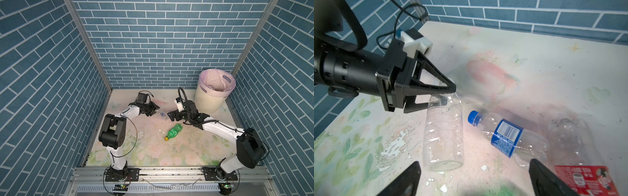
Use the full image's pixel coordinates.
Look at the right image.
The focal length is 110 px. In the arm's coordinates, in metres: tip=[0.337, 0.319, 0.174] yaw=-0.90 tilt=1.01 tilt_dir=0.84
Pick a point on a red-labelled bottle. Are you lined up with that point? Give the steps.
Red-labelled bottle: at (586, 179)
Going straight down, the gripper lands at: (492, 168)
Offset right in the image ~ 0.127 m
Offset up in the image ~ -0.015 m
Image right, in the arm's axes = (cos(yaw), sin(yaw)) = (cos(-0.90), sin(-0.90)) = (0.622, -0.783)
Image up, in the arm's axes = (-sin(yaw), cos(yaw)) = (0.783, 0.622)
Move = offset right * image right + offset up * image up = 0.127 * (0.622, -0.783) + (-0.015) * (0.783, 0.622) = (0.067, -0.109) m
New position = tip + move = (0.337, 0.319) + (0.067, -0.109) = (0.404, 0.210) m
Length of the move = sqrt(0.067**2 + (-0.109)**2) = 0.128 m
Lined up (within 0.02 m)? 0.128 >= 0.02, so no
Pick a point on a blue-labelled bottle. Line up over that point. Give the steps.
Blue-labelled bottle: at (506, 136)
Going straight down, the gripper lands at: (492, 168)
Offset right in the image ~ 0.034 m
Offset up in the image ~ 0.046 m
Image right, in the arm's axes = (cos(yaw), sin(yaw)) = (cos(-0.90), sin(-0.90)) = (0.622, -0.783)
Image up, in the arm's axes = (-sin(yaw), cos(yaw)) = (0.783, 0.622)
Move = offset right * image right + offset up * image up = 0.034 * (0.622, -0.783) + 0.046 * (0.783, 0.622) = (0.057, 0.002) m
New position = tip + move = (0.337, 0.319) + (0.057, 0.002) = (0.394, 0.321) m
Length of the move = sqrt(0.057**2 + 0.002**2) = 0.057 m
Lined up to begin with (within 0.02 m)? 0.057 >= 0.02, so no
